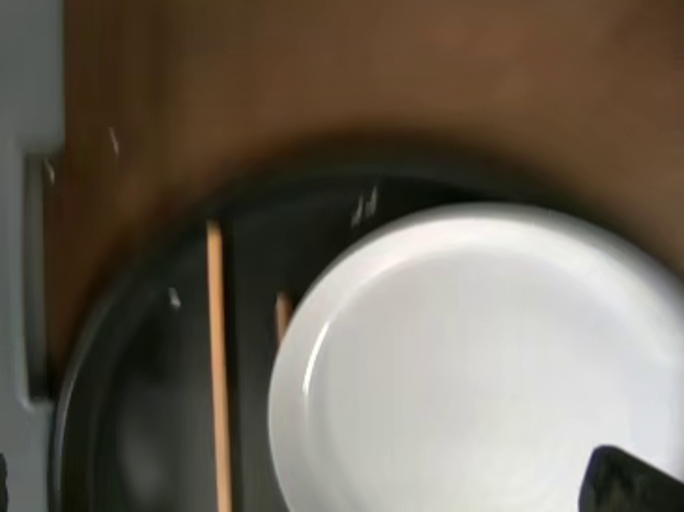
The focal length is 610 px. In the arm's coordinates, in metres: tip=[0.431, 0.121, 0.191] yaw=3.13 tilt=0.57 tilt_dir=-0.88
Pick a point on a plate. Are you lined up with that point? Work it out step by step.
Plate: at (501, 346)
Going straight down, the gripper lands at: (456, 332)
Error right in the image ≈ 0.019 m
Error up in the image ≈ -0.006 m
Image right, in the arm's axes = (cos(yaw), sin(yaw)) = (cos(3.13), sin(3.13)) = (-1.000, 0.012)
Image up, in the arm's axes = (-sin(yaw), cos(yaw)) = (-0.012, -1.000)
Move = error right * image right + error up * image up = 0.019 * (-1.000, 0.012) + (-0.006) * (-0.012, -1.000) = (-0.019, 0.006) m
New position = tip + move = (0.431, 0.121) + (-0.019, 0.006) = (0.412, 0.127) m
Length of the move = sqrt((-0.019)^2 + 0.006^2) = 0.01992 m
Lined up (within 0.02 m)? 0.01992 < 0.02, so yes
